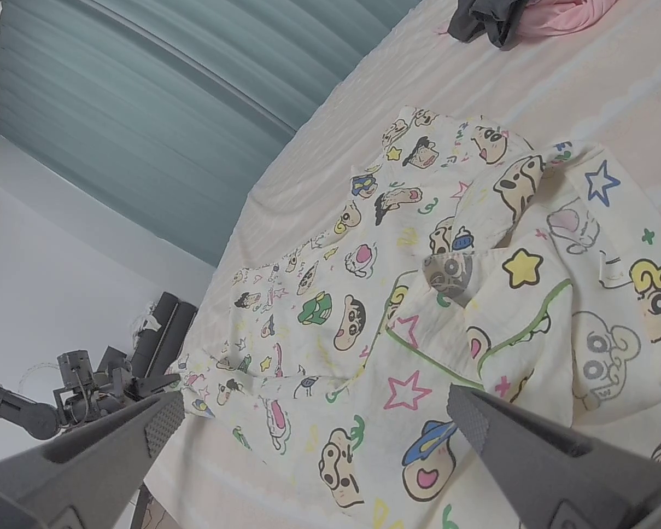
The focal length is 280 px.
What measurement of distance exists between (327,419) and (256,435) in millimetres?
131

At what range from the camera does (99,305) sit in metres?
1.86

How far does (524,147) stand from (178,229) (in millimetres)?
2551

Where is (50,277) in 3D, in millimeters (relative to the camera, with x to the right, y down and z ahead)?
(-2226, 128, 1632)

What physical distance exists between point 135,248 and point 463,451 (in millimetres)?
2715

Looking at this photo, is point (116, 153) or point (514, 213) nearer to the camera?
point (514, 213)

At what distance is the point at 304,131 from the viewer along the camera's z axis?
112.6 cm

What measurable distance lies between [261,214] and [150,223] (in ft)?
6.26

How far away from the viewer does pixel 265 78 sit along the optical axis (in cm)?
133.8

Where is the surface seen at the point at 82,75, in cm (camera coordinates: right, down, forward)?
(-160.6, -123.5, 119.9)

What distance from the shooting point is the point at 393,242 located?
0.835 ft

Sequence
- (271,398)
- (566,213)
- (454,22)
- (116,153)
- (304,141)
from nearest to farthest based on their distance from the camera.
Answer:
(566,213) → (271,398) → (454,22) → (304,141) → (116,153)

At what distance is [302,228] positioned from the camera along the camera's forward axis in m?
0.52

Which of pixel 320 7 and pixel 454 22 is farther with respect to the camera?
pixel 320 7

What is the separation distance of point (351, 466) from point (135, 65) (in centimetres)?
204.7

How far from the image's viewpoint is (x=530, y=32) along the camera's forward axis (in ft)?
0.75

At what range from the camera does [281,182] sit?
924 mm

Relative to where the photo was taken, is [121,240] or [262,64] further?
[121,240]

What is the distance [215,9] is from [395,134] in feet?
4.77

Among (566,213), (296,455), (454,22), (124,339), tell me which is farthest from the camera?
(124,339)

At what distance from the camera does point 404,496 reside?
4.63 inches

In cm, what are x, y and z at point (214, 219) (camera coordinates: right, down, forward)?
(-94.3, -36.1, 216.2)

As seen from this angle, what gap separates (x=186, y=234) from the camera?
229.2cm
